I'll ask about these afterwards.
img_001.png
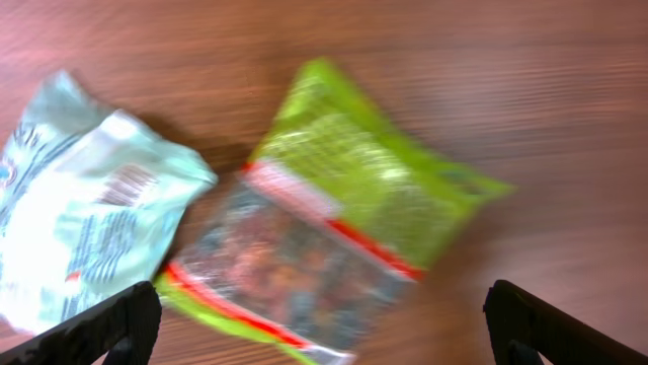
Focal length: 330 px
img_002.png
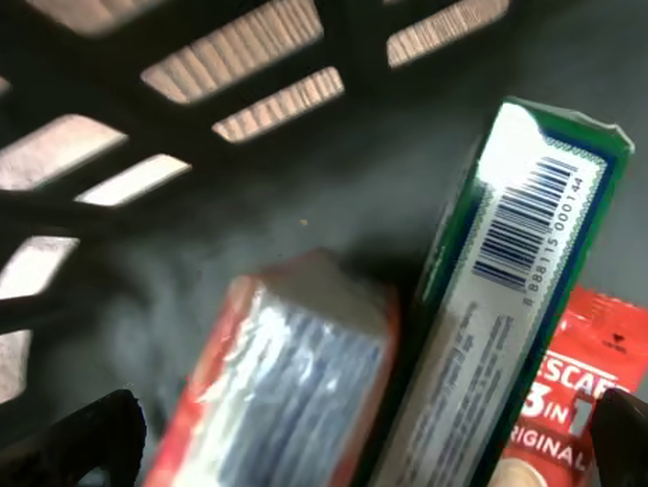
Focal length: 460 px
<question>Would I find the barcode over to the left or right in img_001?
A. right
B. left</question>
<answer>B</answer>
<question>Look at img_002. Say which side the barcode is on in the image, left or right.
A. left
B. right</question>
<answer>B</answer>
